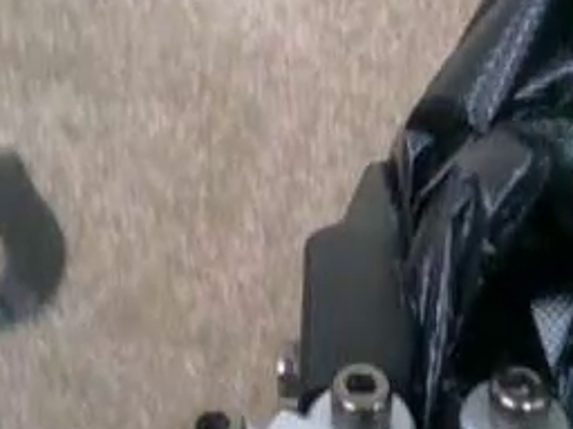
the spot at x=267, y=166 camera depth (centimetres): 35
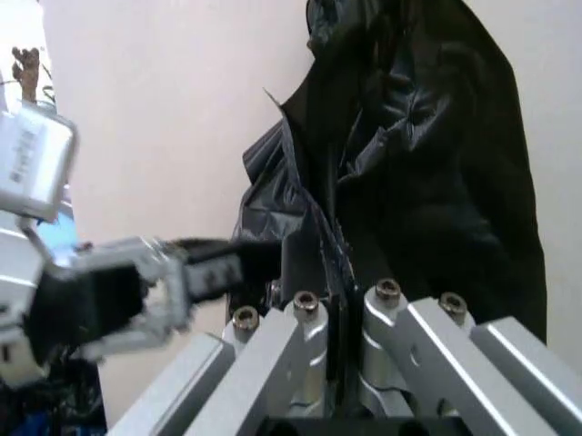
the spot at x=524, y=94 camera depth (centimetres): 23
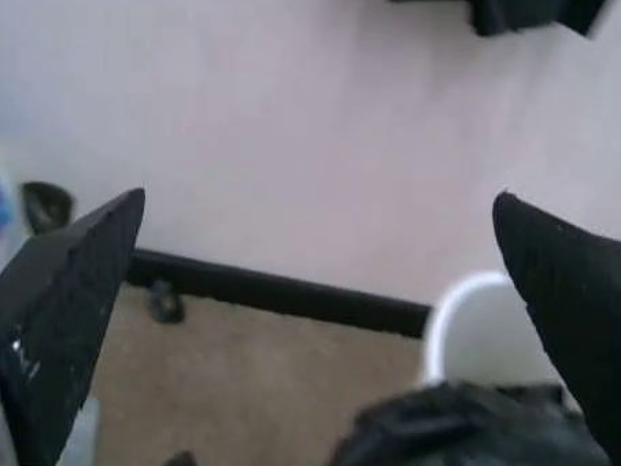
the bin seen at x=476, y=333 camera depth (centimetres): 43
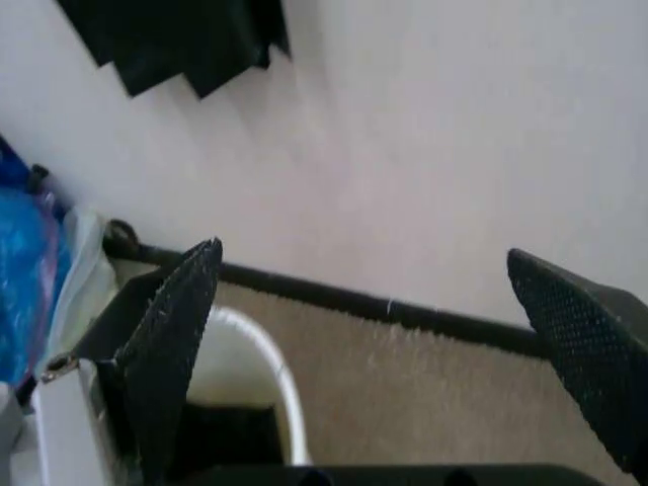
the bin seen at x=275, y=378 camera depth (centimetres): 32
